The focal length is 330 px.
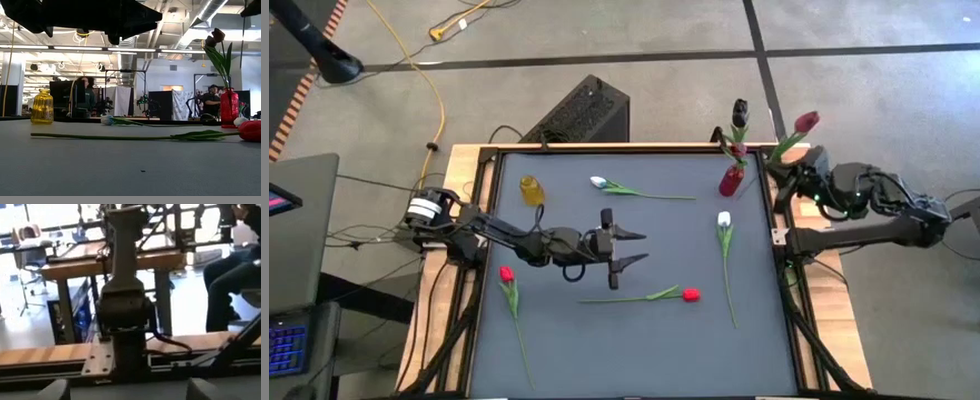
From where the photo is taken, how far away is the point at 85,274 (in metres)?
1.772

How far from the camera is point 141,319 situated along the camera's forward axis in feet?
1.662

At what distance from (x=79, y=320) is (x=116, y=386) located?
1732mm

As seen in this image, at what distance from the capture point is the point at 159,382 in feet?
1.746

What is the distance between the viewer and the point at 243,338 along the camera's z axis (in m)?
0.519

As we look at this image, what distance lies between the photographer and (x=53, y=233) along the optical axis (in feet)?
13.721

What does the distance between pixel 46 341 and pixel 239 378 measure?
261.9cm

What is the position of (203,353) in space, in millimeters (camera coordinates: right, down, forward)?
(123, 89, 570)

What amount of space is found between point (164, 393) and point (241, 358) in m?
0.148

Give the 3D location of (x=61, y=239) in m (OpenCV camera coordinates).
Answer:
(-0.851, -0.761, 4.050)

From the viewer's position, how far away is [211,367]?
52.9 centimetres

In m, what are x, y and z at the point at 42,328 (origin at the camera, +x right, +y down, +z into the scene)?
(-0.913, 0.271, 3.311)

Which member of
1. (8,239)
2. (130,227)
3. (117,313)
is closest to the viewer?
(117,313)

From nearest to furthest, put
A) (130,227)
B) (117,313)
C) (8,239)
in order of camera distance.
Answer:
(117,313) < (130,227) < (8,239)

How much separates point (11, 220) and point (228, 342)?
162.10 inches

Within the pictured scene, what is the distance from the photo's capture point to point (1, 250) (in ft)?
13.019

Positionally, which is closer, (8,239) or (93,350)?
(93,350)

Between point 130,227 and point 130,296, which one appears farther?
point 130,227

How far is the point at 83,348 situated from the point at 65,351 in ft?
0.130

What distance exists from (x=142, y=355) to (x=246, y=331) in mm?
164

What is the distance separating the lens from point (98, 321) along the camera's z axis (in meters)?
0.516

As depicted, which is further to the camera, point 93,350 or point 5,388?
point 93,350

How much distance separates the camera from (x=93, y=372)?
21.53 inches
